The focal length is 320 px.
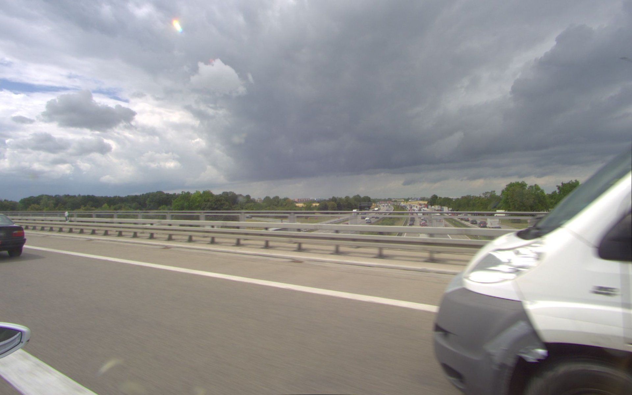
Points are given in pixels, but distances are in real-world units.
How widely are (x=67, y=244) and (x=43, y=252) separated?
277 cm

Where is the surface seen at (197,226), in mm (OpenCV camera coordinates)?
(-4491, 855, 12214)

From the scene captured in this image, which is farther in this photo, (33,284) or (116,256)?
(116,256)

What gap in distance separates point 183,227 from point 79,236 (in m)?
7.44

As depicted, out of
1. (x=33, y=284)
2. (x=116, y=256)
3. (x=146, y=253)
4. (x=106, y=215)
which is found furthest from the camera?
(x=106, y=215)

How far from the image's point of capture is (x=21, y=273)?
289 inches

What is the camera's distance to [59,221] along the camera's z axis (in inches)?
738

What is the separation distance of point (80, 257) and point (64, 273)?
2.77 metres

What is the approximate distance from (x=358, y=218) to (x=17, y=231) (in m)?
9.81

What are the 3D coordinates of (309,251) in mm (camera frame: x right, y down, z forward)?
(-223, 1412, 9904)

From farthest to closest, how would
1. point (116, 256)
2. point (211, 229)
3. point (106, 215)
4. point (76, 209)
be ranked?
point (76, 209), point (106, 215), point (211, 229), point (116, 256)

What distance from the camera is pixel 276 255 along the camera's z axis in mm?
9492

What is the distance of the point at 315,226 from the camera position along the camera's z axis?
9.68m

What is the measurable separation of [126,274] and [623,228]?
321 inches

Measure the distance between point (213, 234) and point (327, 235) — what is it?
4.79m

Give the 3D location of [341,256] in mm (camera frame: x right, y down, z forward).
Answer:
(702, 1411, 8871)

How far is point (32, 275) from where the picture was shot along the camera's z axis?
7050 mm

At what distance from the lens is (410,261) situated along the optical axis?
814cm

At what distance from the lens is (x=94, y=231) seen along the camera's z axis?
56.3 ft

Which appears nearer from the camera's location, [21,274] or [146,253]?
[21,274]

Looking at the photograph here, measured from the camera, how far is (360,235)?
10.0 meters

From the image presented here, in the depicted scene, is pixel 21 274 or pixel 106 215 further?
pixel 106 215

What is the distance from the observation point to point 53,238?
15084 mm
